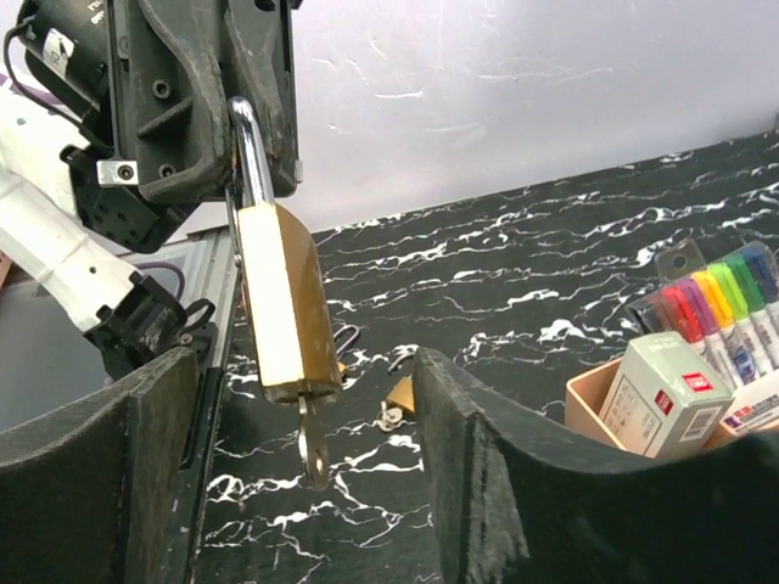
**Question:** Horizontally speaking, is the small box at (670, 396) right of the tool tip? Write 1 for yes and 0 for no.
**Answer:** 1

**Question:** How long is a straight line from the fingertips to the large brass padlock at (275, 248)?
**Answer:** 1.9in

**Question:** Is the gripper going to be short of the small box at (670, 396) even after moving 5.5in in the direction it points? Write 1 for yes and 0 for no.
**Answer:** 0

